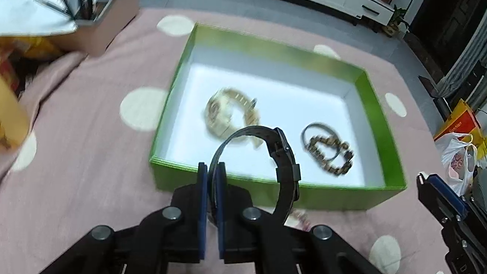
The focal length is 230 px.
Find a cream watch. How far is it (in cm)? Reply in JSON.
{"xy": [219, 108], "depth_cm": 25.1}
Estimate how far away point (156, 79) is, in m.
0.318
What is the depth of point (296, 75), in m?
0.333
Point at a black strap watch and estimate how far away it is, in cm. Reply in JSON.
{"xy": [287, 169], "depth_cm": 12.9}
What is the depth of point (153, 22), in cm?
41.1
